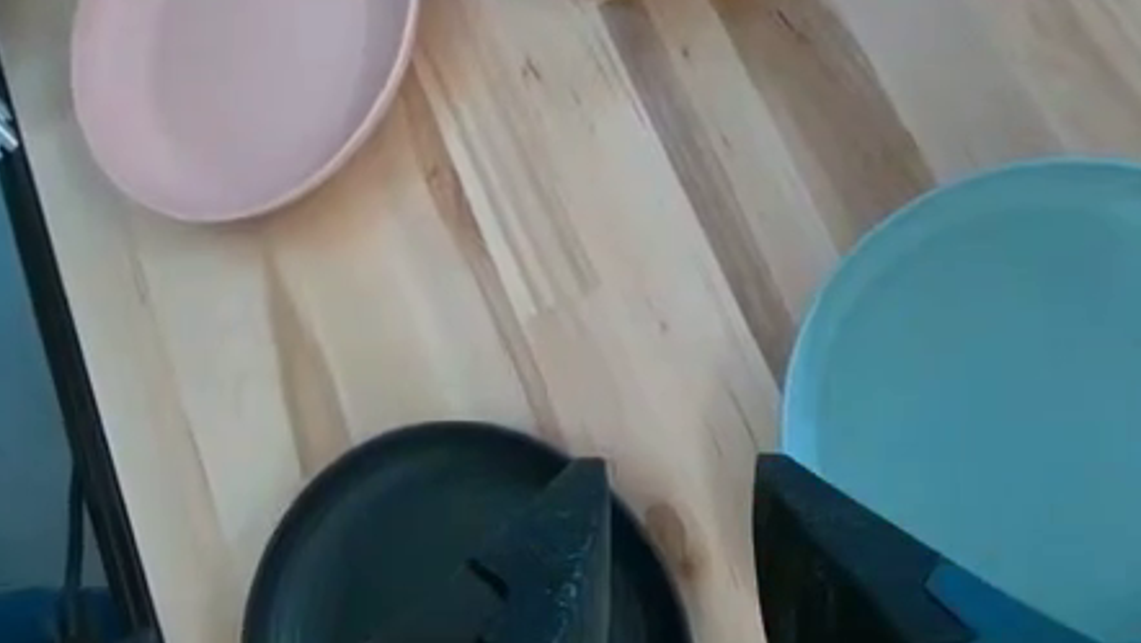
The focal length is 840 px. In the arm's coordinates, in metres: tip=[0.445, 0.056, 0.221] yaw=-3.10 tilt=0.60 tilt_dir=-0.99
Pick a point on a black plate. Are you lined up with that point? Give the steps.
Black plate: pixel (396, 515)
Spot straight below the gripper: (829, 483)
Offset right in the picture ≈ -0.178 m
Offset up in the picture ≈ -0.015 m
Picture right, in the arm's axes = (cos(yaw), sin(yaw)) = (cos(-3.10), sin(-3.10)) = (-0.999, -0.042)
Picture up, in the arm's axes = (-sin(yaw), cos(yaw)) = (0.042, -0.999)
Move = offset right · picture right + offset up · picture up = -0.178 · (-0.999, -0.042) + (-0.015) · (0.042, -0.999) = (0.177, 0.022) m
Goal = tip + move = (0.445, 0.056) + (0.177, 0.022) = (0.622, 0.078) m
Distance to move = √(0.177² + 0.022²) = 0.178 m
Lined up (within 0.02 m)? 0.178 ≥ 0.02, so no
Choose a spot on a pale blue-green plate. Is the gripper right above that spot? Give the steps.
Pale blue-green plate: pixel (1090, 391)
Spot straight below the gripper: (829, 483)
Offset right in the picture ≈ 0.091 m
Offset up in the picture ≈ 0.032 m
Picture right, in the arm's axes = (cos(yaw), sin(yaw)) = (cos(-3.10), sin(-3.10)) = (-0.999, -0.042)
Picture up, in the arm's axes = (-sin(yaw), cos(yaw)) = (0.042, -0.999)
Move = offset right · picture right + offset up · picture up = 0.091 · (-0.999, -0.042) + 0.032 · (0.042, -0.999) = (-0.090, -0.036) m
Goal = tip + move = (0.445, 0.056) + (-0.090, -0.036) = (0.355, 0.020) m
Distance to move = √((-0.090)² + (-0.036)²) = 0.097 m
Lined up (within 0.02 m)? 0.097 ≥ 0.02, so no
